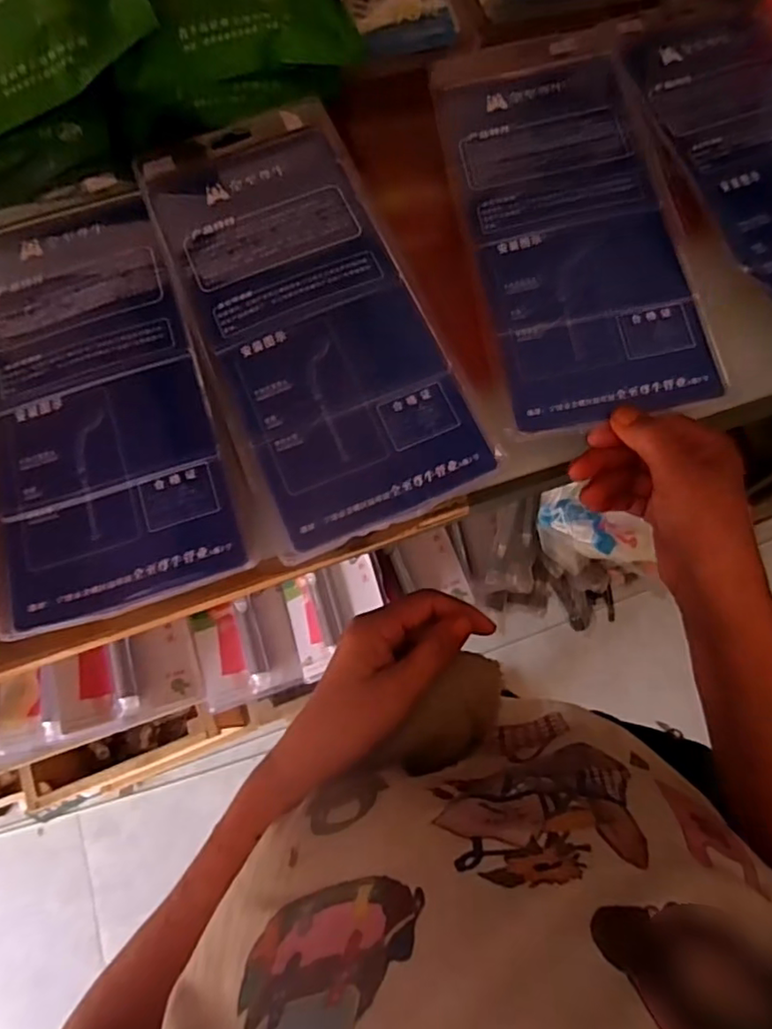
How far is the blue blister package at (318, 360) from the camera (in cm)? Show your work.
Endpoints: (235, 125), (387, 524)
Actual size ≈ 27.2 cm
Size in pixels = √((387 - 235)² + (524 - 125)²) = 427 px
Focal length ≈ 590 px
Depth = focal length × actual size / size in pixels = 590 × 27.2 / 427 = 37.6 cm
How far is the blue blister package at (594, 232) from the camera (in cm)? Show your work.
Endpoints: (512, 44), (610, 414)
Actual size ≈ 26.5 cm
Size in pixels = √((610 - 512)² + (414 - 44)²) = 383 px
Depth = focal length × actual size / size in pixels = 590 × 26.5 / 383 = 40.8 cm
